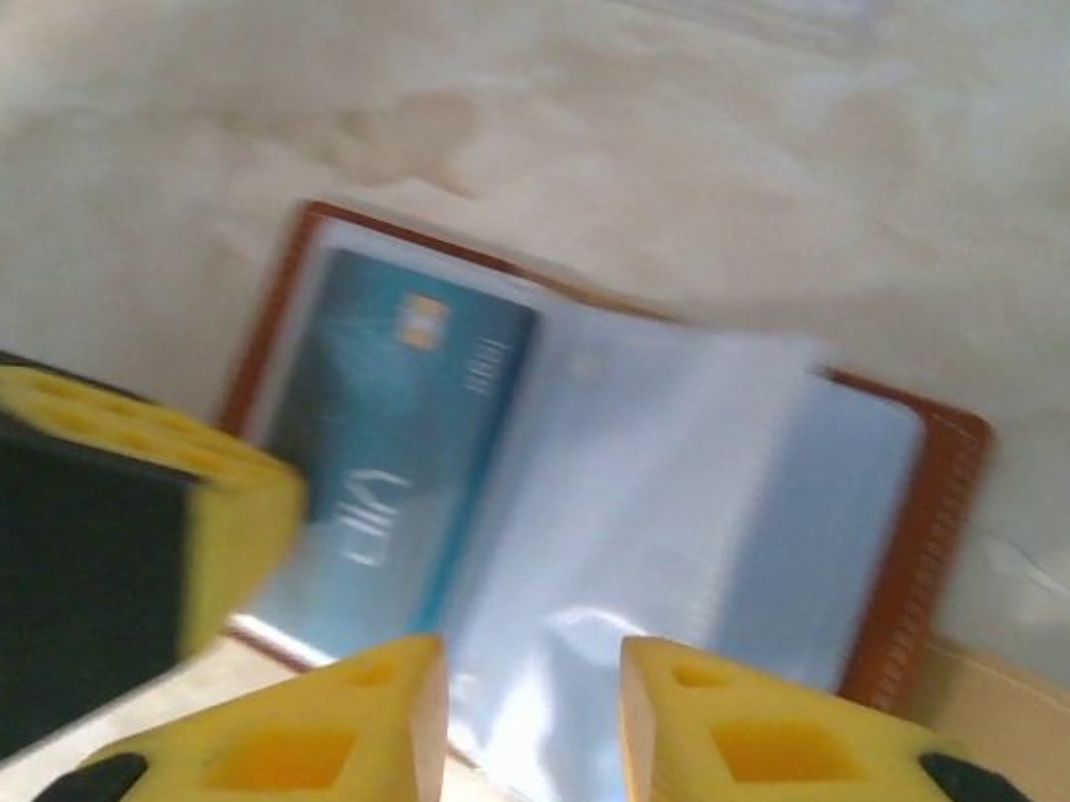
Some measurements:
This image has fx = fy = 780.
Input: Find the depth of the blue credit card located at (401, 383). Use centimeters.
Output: Approx. 16.9 cm
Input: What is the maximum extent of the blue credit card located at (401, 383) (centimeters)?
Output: Approx. 8.5 cm
